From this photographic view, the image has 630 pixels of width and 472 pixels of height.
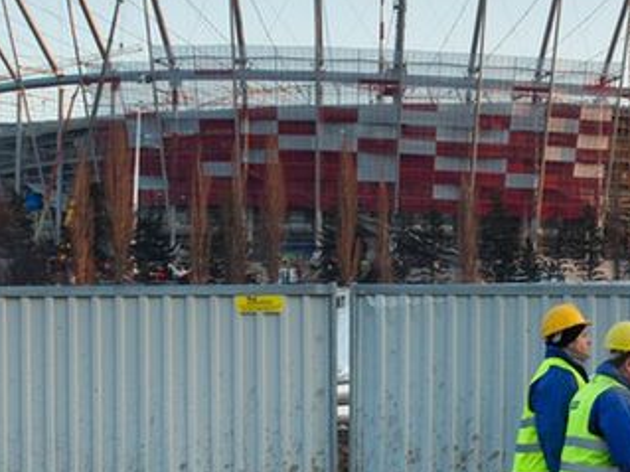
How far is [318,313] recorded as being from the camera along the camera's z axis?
767 centimetres

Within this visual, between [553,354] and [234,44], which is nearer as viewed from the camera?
[553,354]

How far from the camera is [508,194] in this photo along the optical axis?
56090 mm

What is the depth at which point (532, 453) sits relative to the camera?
669cm

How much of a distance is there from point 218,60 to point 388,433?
4719 cm

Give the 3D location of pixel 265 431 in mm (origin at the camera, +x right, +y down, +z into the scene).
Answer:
(-255, 1013, 7629)

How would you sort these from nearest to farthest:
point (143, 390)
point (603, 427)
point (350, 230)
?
point (603, 427) → point (143, 390) → point (350, 230)

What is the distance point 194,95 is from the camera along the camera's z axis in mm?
54761

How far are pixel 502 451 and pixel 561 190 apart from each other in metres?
49.6

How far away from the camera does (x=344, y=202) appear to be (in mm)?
51320

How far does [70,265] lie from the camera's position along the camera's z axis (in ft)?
166

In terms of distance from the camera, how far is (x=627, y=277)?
170ft

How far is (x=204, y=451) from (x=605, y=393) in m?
2.38

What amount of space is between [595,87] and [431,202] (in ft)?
24.7

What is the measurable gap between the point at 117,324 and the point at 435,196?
48603 millimetres

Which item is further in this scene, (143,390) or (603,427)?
(143,390)

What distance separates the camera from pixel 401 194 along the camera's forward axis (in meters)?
56.1

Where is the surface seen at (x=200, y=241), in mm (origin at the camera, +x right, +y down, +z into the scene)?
(-3799, 205, 49348)

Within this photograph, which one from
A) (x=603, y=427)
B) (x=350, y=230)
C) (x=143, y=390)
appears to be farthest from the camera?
(x=350, y=230)

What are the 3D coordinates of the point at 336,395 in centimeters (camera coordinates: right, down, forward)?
(11, 84, 772)

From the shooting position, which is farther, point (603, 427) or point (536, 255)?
point (536, 255)

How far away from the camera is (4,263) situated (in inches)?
2027

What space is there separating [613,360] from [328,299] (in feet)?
6.07
